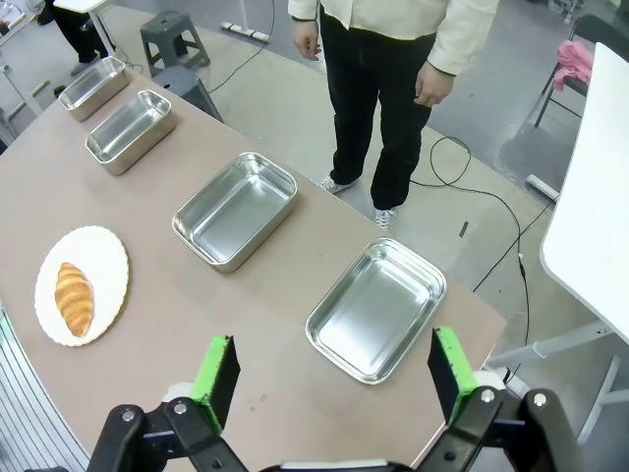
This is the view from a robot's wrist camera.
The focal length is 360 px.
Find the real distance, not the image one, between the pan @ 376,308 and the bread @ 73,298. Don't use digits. Nineteen inches.
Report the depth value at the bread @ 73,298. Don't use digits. Nineteen inches.
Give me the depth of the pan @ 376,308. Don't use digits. Twenty inches.
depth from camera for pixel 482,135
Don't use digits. Seventy inches.
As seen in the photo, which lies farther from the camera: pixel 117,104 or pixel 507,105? Pixel 507,105.
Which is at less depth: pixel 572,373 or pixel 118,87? Pixel 118,87.
